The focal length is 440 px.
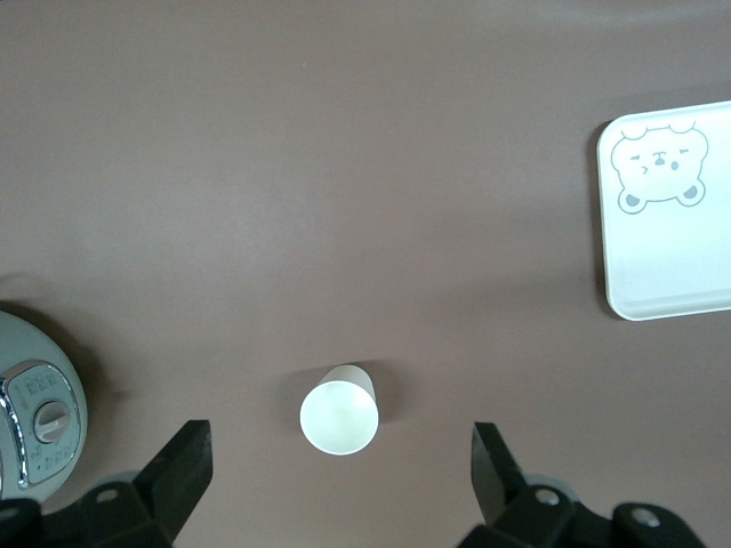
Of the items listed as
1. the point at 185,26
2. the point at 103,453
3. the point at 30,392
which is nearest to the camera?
the point at 30,392

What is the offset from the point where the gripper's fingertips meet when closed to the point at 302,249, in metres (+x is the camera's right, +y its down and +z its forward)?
(-0.064, -0.095, 0.331)

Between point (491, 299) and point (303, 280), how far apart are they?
0.213 m

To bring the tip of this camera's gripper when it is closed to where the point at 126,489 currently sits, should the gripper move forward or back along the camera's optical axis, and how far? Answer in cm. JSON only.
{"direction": "back", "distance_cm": 5.6}

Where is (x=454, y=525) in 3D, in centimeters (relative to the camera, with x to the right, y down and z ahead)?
(10.3, 30.0, 53.4)

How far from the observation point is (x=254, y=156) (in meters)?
0.483

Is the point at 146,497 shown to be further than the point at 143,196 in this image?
No

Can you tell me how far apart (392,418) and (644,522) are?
44.2 centimetres

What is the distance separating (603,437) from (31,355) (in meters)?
0.638

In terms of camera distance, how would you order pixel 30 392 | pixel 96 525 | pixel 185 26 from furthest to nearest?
1. pixel 185 26
2. pixel 30 392
3. pixel 96 525

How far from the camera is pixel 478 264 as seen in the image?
1.615 ft

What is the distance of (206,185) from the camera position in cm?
48.8

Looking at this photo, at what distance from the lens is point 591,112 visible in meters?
0.468

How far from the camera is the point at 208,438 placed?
153mm

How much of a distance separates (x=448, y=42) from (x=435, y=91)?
2.02 inches

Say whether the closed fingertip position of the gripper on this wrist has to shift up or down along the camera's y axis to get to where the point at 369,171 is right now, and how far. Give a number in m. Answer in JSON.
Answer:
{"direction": "up", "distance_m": 0.179}

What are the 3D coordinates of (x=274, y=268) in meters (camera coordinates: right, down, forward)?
(-0.106, -0.011, 0.499)

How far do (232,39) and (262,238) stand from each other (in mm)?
213

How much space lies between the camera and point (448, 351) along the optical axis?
0.506 meters

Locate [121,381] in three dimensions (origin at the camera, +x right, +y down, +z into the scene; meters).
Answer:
(-0.293, 0.122, 0.520)

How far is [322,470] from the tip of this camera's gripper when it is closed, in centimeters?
40.5

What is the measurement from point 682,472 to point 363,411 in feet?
1.297

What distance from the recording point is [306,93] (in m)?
0.473

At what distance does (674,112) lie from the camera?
462mm

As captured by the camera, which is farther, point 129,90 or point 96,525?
point 129,90

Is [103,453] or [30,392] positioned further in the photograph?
[103,453]

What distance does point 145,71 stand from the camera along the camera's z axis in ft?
1.555
